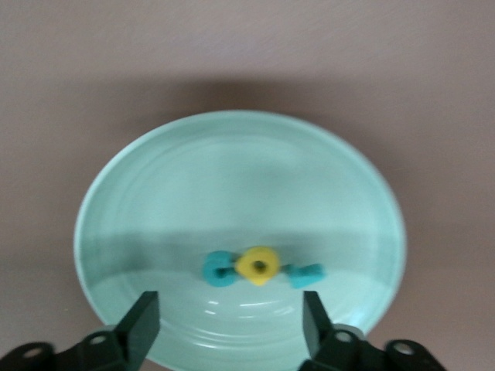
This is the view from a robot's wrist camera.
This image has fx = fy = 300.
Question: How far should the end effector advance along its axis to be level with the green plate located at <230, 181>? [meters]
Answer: 0.022 meters

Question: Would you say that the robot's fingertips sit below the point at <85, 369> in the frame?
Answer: no

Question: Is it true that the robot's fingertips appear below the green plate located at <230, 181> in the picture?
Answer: yes

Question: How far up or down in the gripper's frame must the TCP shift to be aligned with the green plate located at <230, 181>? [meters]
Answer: up by 0.065 meters

